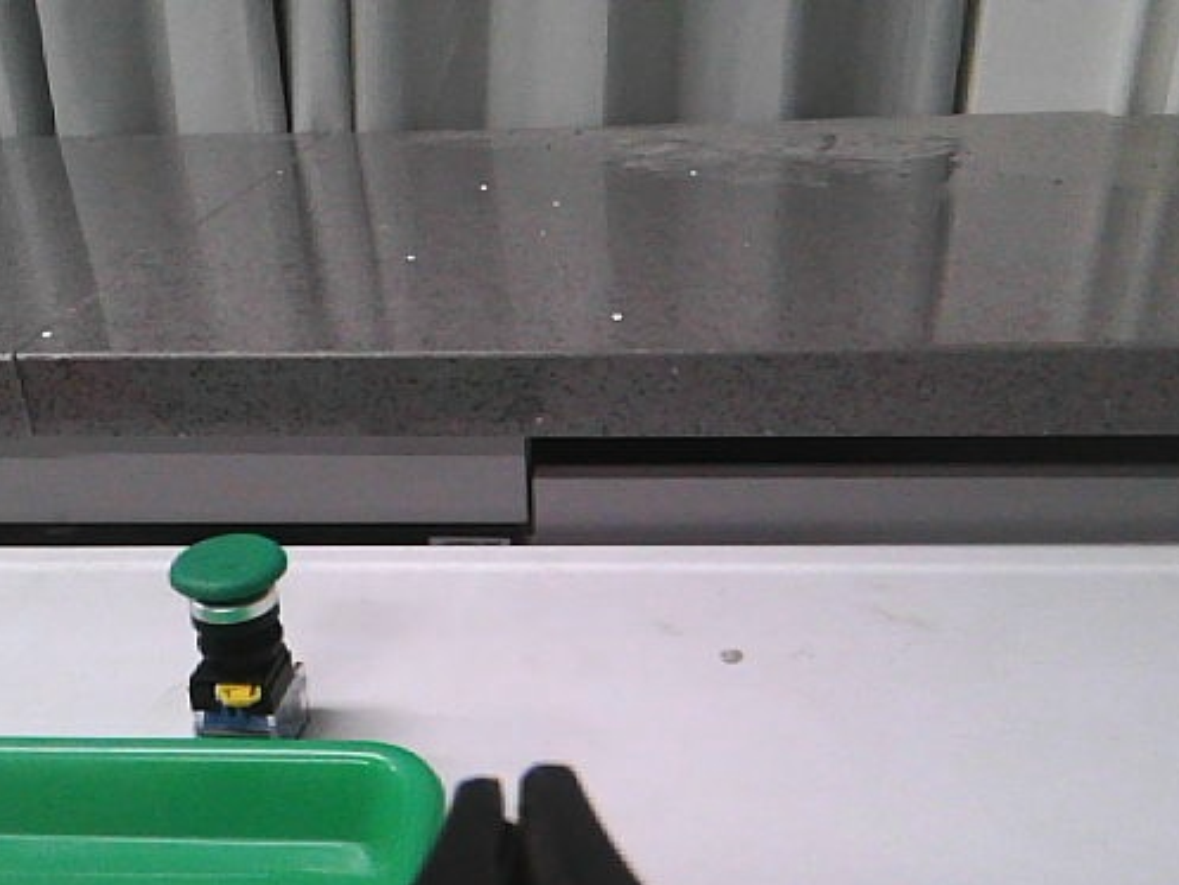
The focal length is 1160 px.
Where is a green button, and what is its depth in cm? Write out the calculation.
Location: (236, 568)
Opposite edges: (171, 569), (283, 569)
Size in pixels = 283 - 171 = 112 px
True size ~ 3.6 cm
Distance = focal length * true size / size in pixels = 1160 * 3.6 / 112 = 37.3 cm
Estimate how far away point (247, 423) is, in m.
0.519
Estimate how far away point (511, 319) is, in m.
0.538
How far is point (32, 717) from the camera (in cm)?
44.3
